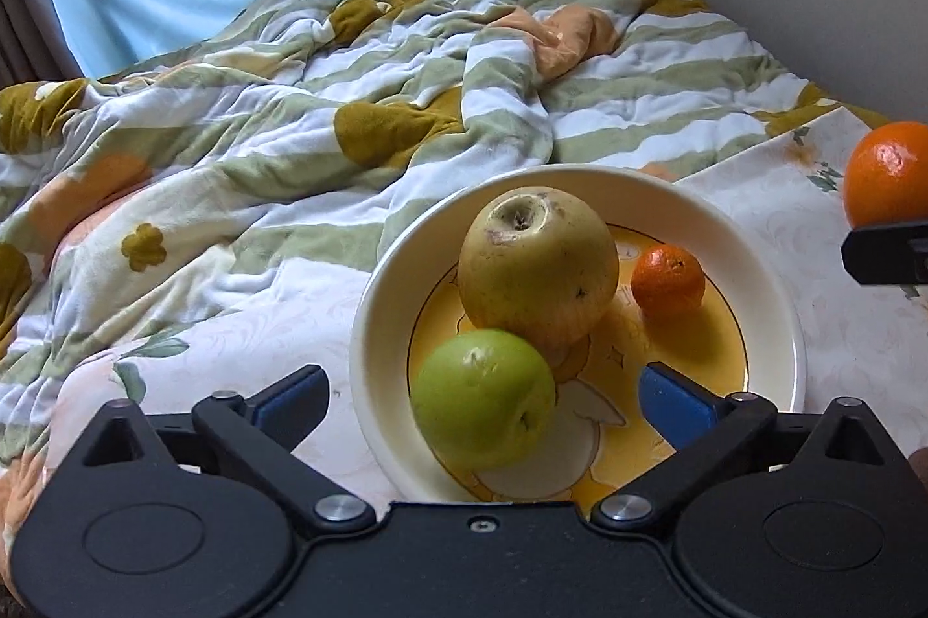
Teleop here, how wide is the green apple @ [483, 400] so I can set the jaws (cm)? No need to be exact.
I'd say 5 cm.
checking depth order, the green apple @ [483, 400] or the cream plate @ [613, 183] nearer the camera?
Going with the green apple.
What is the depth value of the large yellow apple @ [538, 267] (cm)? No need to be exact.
The large yellow apple @ [538, 267] sits about 18 cm away.
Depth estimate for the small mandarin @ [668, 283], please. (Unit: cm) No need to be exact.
Somewhere near 20 cm.
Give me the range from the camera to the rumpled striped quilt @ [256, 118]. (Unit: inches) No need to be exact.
About 24 in.
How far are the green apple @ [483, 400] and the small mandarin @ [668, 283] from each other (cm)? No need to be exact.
I'd say 10 cm.
